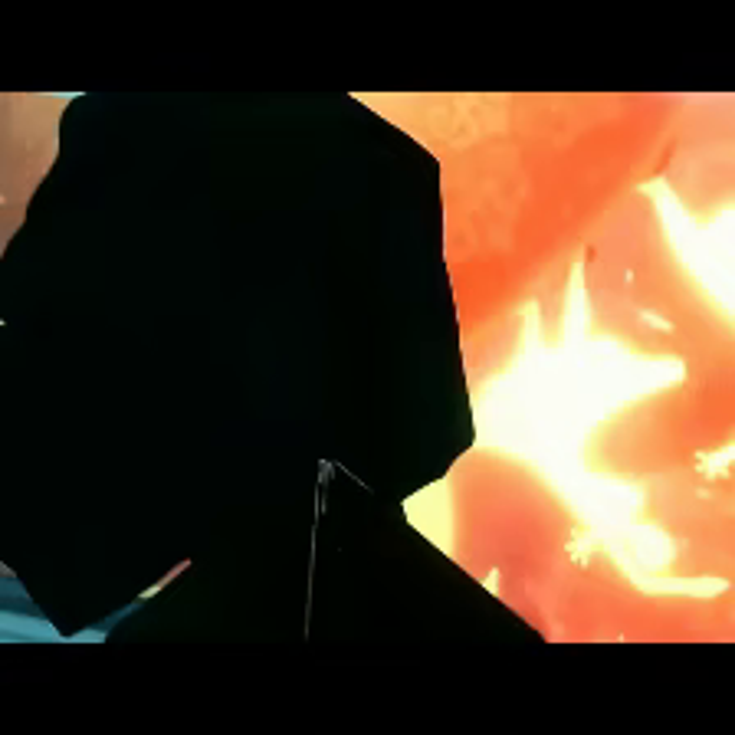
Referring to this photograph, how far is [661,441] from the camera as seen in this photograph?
0.349 metres

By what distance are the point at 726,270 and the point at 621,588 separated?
0.506 ft

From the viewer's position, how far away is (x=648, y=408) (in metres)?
0.350

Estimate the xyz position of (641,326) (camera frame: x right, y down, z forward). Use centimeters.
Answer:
(14.9, -3.7, 34.9)

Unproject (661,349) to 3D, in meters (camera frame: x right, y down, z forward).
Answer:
(0.157, -0.026, 0.346)

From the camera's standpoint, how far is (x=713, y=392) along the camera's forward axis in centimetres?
33.7

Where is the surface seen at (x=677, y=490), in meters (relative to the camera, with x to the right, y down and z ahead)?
(0.166, 0.039, 0.348)

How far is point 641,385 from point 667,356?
1.7 centimetres

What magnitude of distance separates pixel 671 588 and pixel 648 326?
0.123 meters

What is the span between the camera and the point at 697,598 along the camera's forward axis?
347 millimetres

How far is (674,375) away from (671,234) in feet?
0.209

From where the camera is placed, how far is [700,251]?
33.5cm

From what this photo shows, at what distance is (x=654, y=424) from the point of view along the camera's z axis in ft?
1.148

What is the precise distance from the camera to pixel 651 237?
34.4cm

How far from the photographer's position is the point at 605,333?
355 millimetres

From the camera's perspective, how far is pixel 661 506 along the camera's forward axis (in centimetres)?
35.2

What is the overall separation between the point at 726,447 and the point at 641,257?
9.4 cm
